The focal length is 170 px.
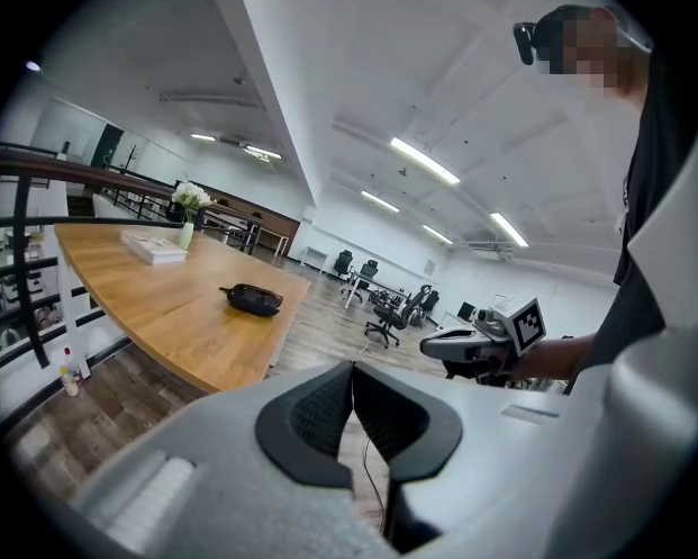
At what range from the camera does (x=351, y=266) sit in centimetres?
568.9

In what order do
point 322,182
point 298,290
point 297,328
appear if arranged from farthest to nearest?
point 322,182, point 297,328, point 298,290

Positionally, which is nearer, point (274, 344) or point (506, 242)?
point (274, 344)

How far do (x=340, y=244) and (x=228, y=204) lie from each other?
13.686ft

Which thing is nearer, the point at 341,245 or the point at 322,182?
the point at 322,182

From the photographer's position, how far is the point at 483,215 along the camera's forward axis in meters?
3.427

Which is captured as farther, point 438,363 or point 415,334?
point 415,334

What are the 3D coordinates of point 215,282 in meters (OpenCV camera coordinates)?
(-0.485, 0.012, 0.524)

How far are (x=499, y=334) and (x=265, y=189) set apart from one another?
20.937ft

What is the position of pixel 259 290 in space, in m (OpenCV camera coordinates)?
(-0.324, 0.040, 0.570)

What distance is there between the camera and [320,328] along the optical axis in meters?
2.246

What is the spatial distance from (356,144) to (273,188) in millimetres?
3198

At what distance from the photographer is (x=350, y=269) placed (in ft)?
18.710

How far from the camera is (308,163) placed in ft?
9.454

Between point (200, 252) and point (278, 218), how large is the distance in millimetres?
5148

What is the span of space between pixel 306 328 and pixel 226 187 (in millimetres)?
5856

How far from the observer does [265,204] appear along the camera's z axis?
503.1 centimetres

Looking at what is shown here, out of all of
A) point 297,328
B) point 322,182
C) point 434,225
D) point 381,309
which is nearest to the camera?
point 297,328

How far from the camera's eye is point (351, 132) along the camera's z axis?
281.9 cm

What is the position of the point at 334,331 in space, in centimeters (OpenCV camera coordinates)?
(-21.0, 74.0, 235.3)

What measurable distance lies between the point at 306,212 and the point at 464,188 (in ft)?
14.899

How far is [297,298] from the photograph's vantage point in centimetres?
78.0

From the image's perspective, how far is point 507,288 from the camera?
11.968 feet
